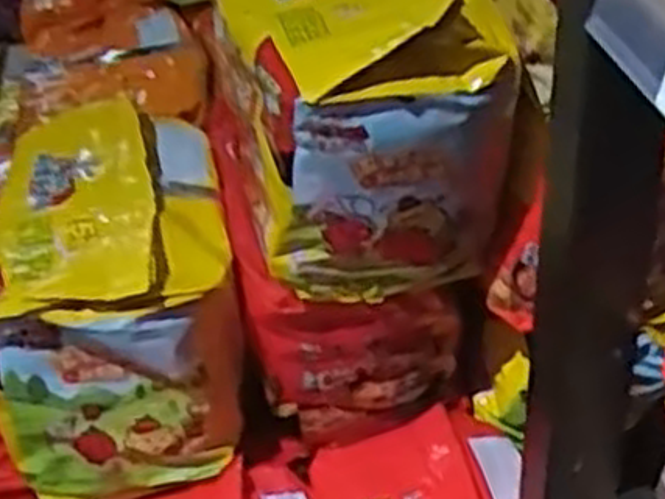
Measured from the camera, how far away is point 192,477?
2.244 feet

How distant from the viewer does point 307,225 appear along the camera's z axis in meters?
0.588

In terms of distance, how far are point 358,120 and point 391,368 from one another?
0.196 meters

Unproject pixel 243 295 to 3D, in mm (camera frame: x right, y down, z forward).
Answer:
(-50, 26, 650)

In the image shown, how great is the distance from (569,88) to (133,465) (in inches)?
15.75

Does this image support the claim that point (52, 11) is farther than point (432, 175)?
Yes

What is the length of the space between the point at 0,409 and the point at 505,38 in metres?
0.342

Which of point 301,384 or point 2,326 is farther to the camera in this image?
point 301,384

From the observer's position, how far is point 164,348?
0.619 meters

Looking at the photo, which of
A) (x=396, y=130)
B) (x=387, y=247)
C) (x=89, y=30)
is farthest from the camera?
(x=89, y=30)

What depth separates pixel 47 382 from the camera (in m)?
0.642

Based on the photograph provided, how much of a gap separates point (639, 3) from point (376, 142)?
0.261 m

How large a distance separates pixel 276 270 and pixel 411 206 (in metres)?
0.087

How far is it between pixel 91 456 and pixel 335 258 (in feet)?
0.609

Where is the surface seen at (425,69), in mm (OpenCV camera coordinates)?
(44, -84, 529)

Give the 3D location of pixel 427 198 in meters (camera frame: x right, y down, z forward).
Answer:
(0.048, -0.026, 0.577)

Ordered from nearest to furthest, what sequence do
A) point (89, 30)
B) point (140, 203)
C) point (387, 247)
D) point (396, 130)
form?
point (396, 130) → point (387, 247) → point (140, 203) → point (89, 30)

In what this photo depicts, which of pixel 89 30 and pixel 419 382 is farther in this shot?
pixel 89 30

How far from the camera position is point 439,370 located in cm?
70.1

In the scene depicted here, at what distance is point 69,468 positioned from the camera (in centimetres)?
67.1

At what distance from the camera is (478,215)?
61.0cm

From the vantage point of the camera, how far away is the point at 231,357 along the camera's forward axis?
26.27 inches

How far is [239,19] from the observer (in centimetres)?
59.0
